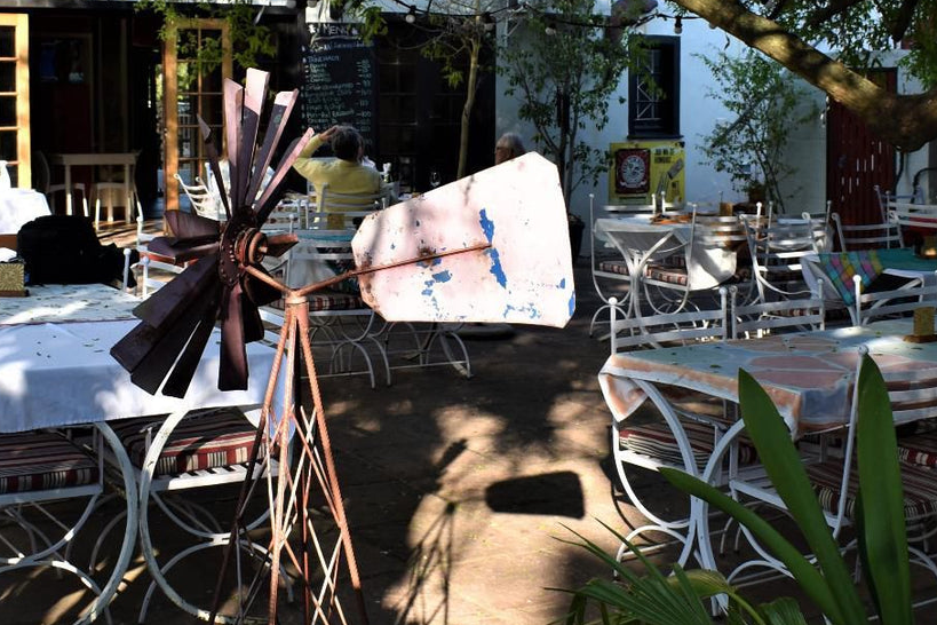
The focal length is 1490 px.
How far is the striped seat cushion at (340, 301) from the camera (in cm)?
780.1
